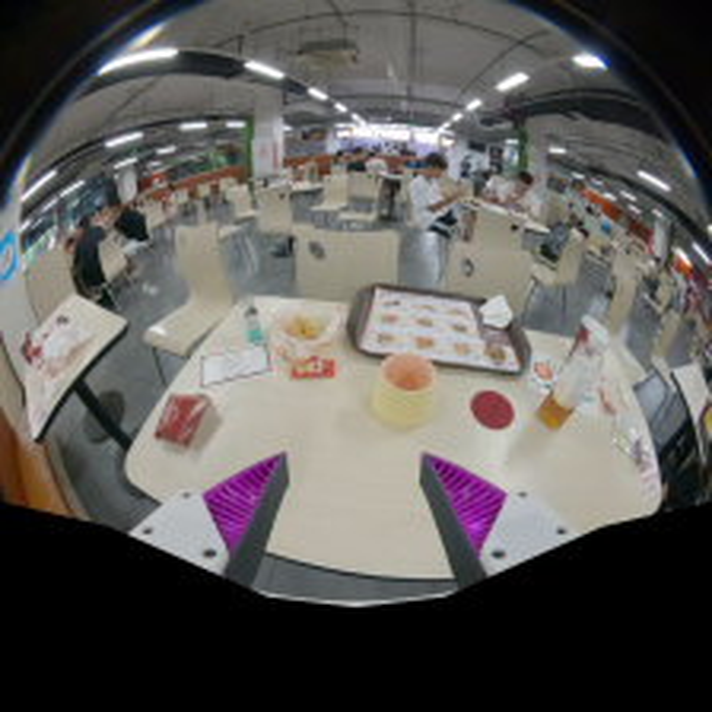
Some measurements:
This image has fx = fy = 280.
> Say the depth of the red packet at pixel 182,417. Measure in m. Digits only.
0.399
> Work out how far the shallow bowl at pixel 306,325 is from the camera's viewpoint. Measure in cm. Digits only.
59.3
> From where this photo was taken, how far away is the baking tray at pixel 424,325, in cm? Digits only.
65.1
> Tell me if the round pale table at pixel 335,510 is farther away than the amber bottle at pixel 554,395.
No
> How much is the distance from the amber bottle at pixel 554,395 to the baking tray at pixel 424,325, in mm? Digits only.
347
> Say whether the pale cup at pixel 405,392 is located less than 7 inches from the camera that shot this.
No
